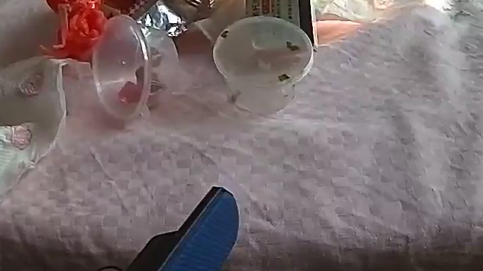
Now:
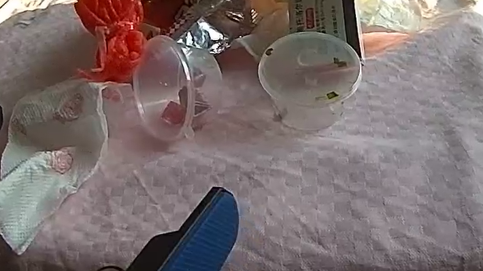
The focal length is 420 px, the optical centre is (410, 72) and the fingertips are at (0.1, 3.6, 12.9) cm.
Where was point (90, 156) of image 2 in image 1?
[49, 132]
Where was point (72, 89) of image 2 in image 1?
[34, 66]
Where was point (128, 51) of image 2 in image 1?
[89, 29]
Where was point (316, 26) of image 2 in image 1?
[271, 12]
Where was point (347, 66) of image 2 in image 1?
[300, 51]
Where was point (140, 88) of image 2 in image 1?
[99, 67]
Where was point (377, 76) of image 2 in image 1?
[330, 63]
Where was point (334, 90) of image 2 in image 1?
[286, 72]
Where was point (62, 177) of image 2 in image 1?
[21, 152]
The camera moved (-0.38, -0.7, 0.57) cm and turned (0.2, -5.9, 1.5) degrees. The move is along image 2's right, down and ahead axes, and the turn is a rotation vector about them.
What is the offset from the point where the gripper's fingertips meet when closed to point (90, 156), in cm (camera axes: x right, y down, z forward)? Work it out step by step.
Same point in image 1: (49, 132)
Lens distortion: too large to triangulate
Depth by eye ≈ 15.9 cm
Right of the camera ≈ -15.7 cm
Down from the camera ≈ 4.1 cm
Offset = (right, down, depth) - fingertips = (-15.7, 4.1, 15.9) - (0.1, 3.6, 12.9) = (-15.8, 0.5, 3.0) cm
Would closing now pinch that exact spot? no
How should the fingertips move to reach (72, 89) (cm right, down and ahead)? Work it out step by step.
Same point in image 1: (34, 66)
Lens distortion: too large to triangulate
Depth by eye ≈ 17.1 cm
Right of the camera ≈ -18.1 cm
Down from the camera ≈ 0.9 cm
Offset = (right, down, depth) - fingertips = (-18.1, 0.9, 17.1) - (0.1, 3.6, 12.9) = (-18.2, -2.7, 4.2) cm
Would closing now pinch that exact spot? no
